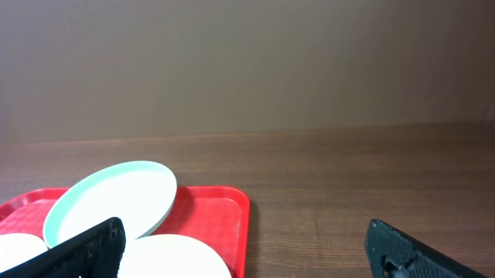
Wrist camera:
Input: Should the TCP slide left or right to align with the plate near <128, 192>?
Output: left
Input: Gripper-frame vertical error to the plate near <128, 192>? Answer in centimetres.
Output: down 18.5 cm
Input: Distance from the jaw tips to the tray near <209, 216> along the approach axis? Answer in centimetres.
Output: approx. 21.3 cm
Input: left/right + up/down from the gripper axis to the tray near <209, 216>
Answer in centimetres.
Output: left 5.4 cm and down 18.5 cm
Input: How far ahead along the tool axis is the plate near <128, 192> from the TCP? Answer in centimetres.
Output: approx. 26.8 cm
